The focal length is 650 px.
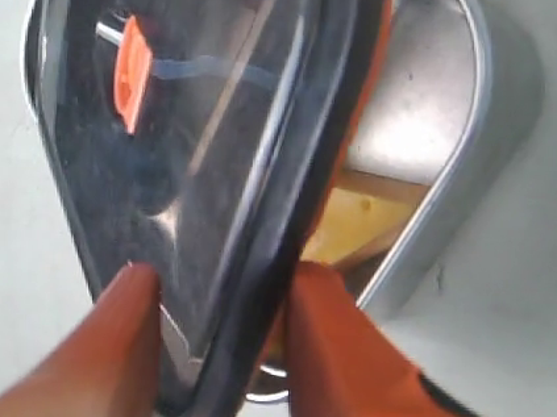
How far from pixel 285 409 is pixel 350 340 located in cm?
21.2

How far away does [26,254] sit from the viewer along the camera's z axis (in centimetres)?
46.3

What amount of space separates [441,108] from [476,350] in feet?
0.269

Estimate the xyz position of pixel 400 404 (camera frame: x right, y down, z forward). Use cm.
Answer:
(1.4, 2.2, 7.8)

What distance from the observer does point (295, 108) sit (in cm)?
11.1

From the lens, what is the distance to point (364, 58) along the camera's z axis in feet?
0.341

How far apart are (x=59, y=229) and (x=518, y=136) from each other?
30.7cm

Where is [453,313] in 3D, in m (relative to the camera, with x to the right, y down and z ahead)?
(0.060, 0.036, 0.235)

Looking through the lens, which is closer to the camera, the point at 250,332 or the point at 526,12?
the point at 250,332

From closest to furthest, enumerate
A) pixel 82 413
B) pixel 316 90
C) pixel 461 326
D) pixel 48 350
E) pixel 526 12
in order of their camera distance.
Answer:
pixel 82 413 → pixel 316 90 → pixel 526 12 → pixel 461 326 → pixel 48 350

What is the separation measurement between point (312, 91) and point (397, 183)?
0.441 feet

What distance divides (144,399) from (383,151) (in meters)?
0.160

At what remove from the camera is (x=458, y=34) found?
221 millimetres

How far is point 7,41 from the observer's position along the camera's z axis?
0.466 m

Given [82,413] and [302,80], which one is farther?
[302,80]

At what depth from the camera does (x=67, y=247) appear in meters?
0.419

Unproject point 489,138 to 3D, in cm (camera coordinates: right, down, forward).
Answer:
(6.9, -2.3, 21.9)

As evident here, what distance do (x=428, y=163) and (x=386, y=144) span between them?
0.018m

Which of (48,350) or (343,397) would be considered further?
(48,350)

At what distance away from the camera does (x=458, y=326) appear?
0.234 metres

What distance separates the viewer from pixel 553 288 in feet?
0.694

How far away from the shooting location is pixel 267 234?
4.61 inches

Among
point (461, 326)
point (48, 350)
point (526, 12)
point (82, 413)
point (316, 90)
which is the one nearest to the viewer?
point (82, 413)
